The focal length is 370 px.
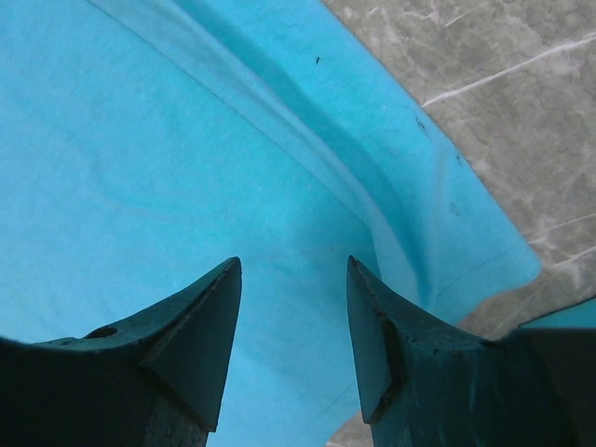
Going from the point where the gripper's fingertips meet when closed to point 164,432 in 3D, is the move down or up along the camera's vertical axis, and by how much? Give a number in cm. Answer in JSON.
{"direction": "down", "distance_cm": 2.5}

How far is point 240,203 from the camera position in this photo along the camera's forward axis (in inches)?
7.62

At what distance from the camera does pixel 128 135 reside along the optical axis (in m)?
0.18

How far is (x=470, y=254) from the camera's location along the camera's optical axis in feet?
0.67

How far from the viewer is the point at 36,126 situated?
0.580 ft

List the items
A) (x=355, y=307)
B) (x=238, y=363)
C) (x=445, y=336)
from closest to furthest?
(x=445, y=336)
(x=355, y=307)
(x=238, y=363)

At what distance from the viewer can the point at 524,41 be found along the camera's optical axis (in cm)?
17.4

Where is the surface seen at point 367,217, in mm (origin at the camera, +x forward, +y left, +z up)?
(193, -33, 2)

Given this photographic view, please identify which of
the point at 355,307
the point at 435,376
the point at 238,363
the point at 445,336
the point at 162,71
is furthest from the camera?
the point at 238,363

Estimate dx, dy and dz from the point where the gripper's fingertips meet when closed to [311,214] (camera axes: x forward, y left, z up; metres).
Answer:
(0.048, -0.009, 0.022)

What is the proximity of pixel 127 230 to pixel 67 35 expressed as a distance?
0.10 m

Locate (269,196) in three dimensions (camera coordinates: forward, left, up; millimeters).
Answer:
(193, 19, 13)

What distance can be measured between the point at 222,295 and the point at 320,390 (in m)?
0.15

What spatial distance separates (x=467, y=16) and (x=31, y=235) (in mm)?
247

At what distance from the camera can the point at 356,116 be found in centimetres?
17.9

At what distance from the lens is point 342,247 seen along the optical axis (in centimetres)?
20.4

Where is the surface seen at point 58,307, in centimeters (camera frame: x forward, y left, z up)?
(20.9, 14.3, -5.0)

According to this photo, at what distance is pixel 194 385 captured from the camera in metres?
0.09

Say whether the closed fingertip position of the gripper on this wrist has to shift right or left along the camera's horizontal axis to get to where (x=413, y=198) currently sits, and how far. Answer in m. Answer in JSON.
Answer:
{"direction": "right", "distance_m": 0.061}

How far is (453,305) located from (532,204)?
0.237 feet

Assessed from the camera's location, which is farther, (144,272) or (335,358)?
(335,358)

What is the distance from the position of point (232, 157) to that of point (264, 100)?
0.109ft

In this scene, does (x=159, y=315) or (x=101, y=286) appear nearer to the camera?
(x=159, y=315)

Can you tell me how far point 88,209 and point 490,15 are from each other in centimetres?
22.2

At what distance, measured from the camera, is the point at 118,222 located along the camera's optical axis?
0.19 metres

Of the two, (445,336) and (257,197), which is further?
(257,197)

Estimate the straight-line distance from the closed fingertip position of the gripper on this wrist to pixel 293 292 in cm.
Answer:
6.7
